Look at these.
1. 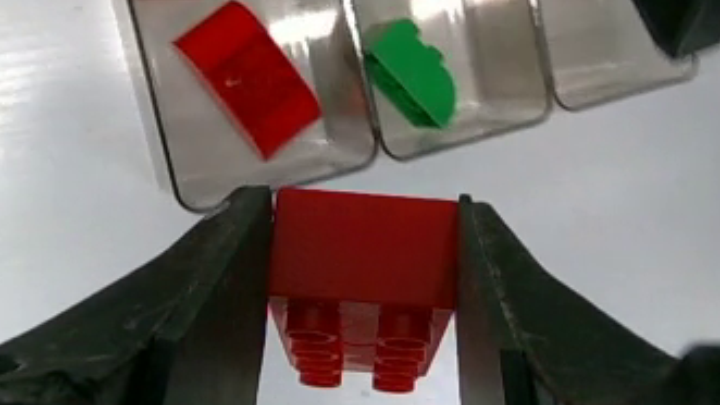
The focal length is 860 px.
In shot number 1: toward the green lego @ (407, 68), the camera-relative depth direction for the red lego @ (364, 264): farther
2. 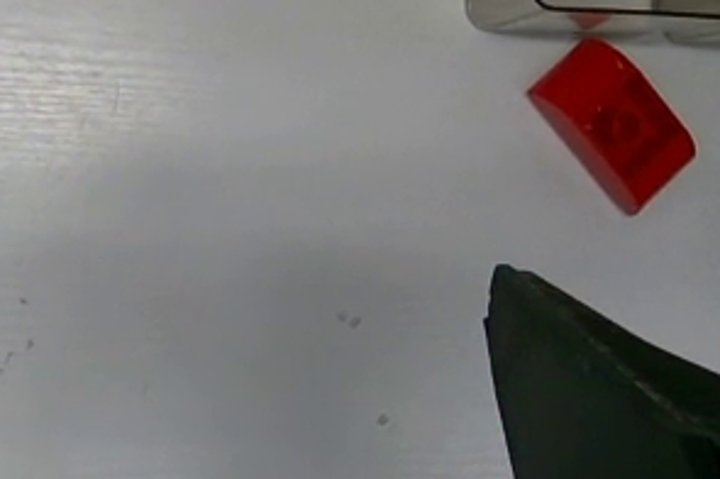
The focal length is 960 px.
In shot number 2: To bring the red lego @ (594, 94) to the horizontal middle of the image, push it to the left.
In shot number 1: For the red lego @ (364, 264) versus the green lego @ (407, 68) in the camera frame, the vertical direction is down.
